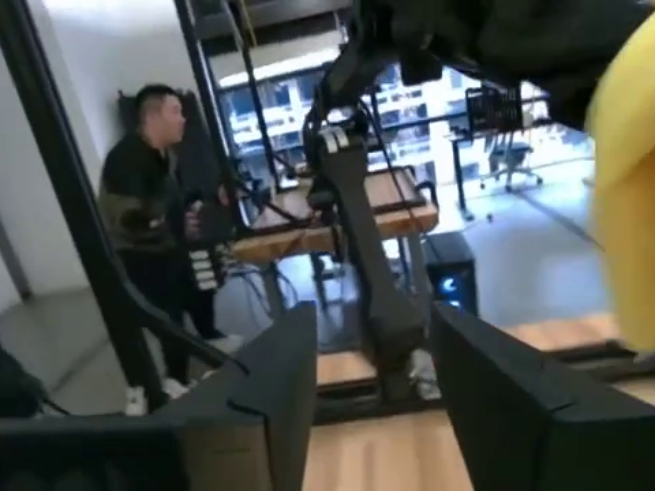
Prompt: Along the viewing direction, how far away is pixel x=235, y=288?
Response: Approx. 2.10m

Prompt: Pixel x=569, y=167 closer than pixel x=262, y=240? Yes or no?
Response: No

Prompt: Say the depth of pixel x=479, y=237.
Response: Approx. 3.72m

Prompt: In this picture, how far from the camera is pixel x=103, y=83?
Response: Approx. 4.17m

Prompt: Pixel x=407, y=48 is how far from pixel x=479, y=237?
Response: Approx. 3.60m

Prompt: For this image, determine the depth of pixel x=14, y=161.
Response: Approx. 4.12m

Prompt: Give the depth of pixel x=407, y=48 relative to the camera.
Response: Approx. 0.33m

